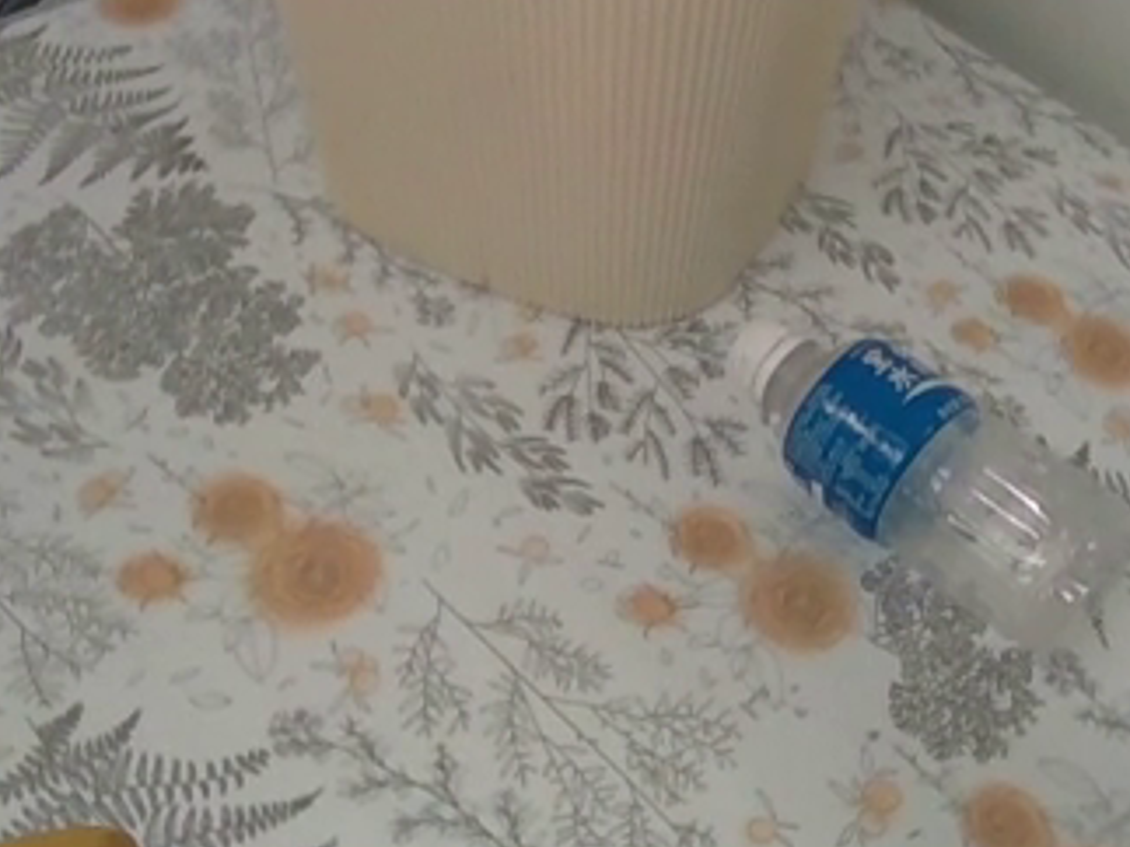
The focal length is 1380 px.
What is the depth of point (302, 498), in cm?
51.0
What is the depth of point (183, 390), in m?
0.54
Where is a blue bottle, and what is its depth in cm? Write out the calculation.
Location: (942, 481)
Endpoints: (740, 344), (1105, 591)
Apparent size = √((1105 − 740)² + (591 − 344)²) = 441 px
Actual size ≈ 16.2 cm
Distance = focal length × actual size / apparent size = 1380 × 16.2 / 441 = 50.7 cm
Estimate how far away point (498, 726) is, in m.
0.46
